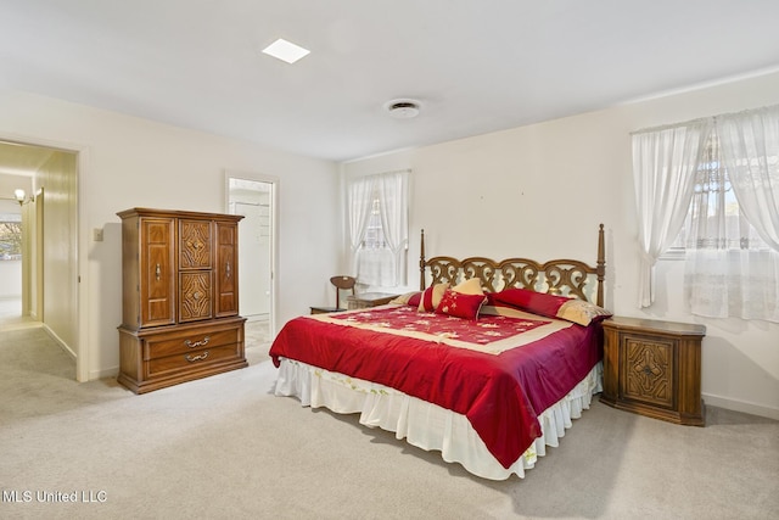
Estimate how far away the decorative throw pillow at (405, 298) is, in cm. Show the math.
Endpoints: (390, 301), (419, 303)
True size ≈ 33.4 cm
Apparent size = √((419 - 390)² + (303 - 301)²) = 29 px
Focal length ≈ 390 px
Depth = focal length · true size / apparent size = 390 · 33.4 / 29 = 449.2 cm
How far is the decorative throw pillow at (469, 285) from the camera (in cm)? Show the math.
Endpoints: (451, 289), (483, 290)
True size ≈ 32.5 cm
Apparent size = √((483 - 451)² + (290 - 289)²) = 32 px
Depth = focal length · true size / apparent size = 390 · 32.5 / 32 = 396.1 cm
